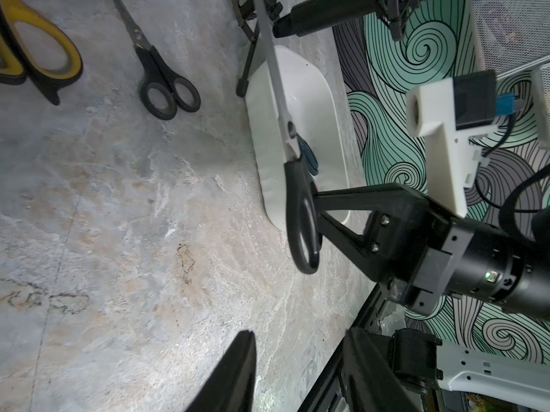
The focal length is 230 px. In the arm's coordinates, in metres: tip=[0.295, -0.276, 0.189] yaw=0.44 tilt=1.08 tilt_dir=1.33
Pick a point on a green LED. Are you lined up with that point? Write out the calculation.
Green LED: at (488, 275)
Going straight down, the gripper lands at: (146, 310)
Gap right in the picture ≈ 0.135 m
Gap up in the picture ≈ 0.026 m
Picture right, in the arm's axes = (cos(yaw), sin(yaw)) = (cos(0.44), sin(0.44)) = (0.905, 0.426)
Picture up, in the arm's axes = (-sin(yaw), cos(yaw)) = (-0.426, 0.905)
Move = gap right · picture right + gap up · picture up = 0.135 · (0.905, 0.426) + 0.026 · (-0.426, 0.905) = (0.111, 0.081) m
New position = tip + move = (0.295, -0.276) + (0.111, 0.081) = (0.406, -0.195) m
Length of the move = √(0.111² + 0.081²) = 0.137 m
Lined up (within 0.02 m)? 0.137 ≥ 0.02, so no
